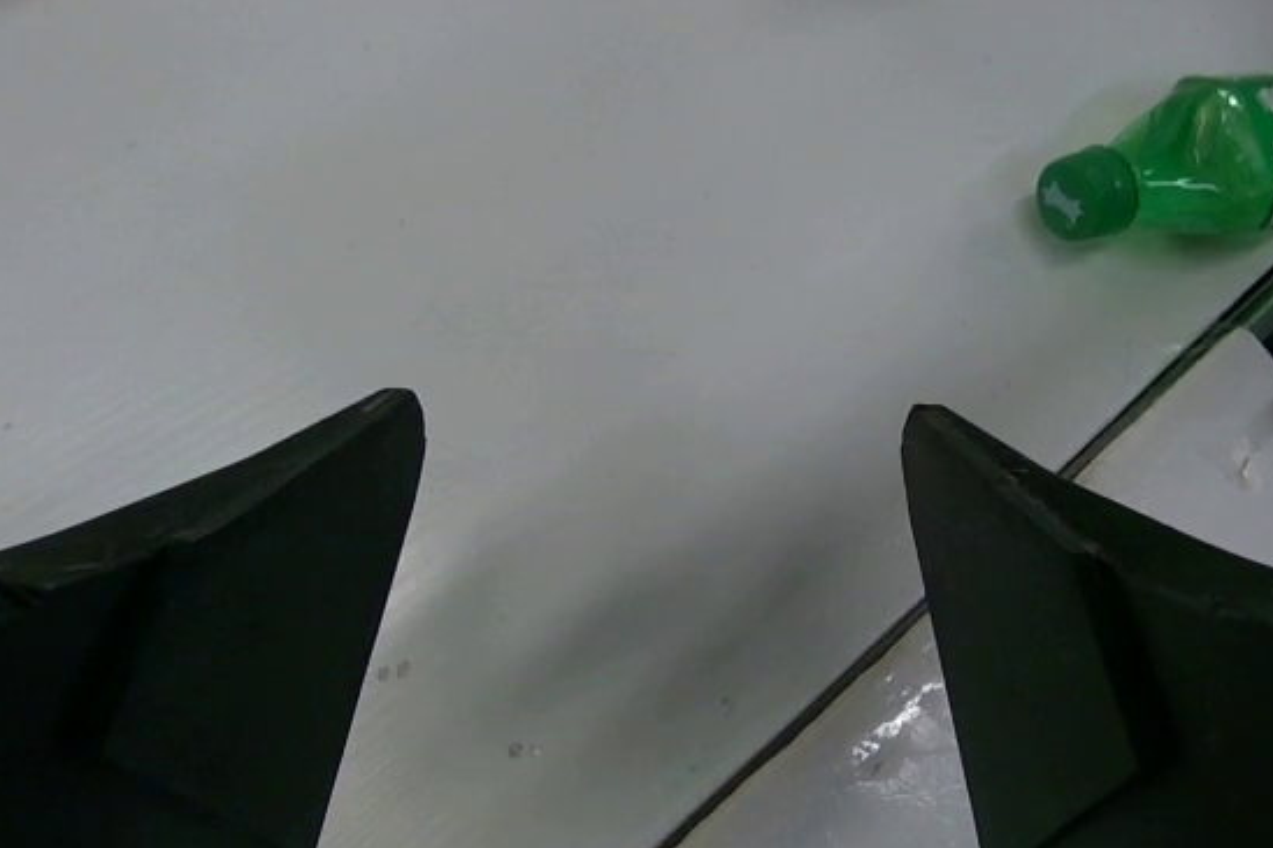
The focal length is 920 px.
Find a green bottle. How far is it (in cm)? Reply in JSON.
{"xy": [1239, 154], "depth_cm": 31.0}
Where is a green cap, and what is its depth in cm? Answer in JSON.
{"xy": [1083, 189], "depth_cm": 30.9}
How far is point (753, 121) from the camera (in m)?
0.33
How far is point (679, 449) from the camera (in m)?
0.29
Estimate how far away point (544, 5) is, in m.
0.33
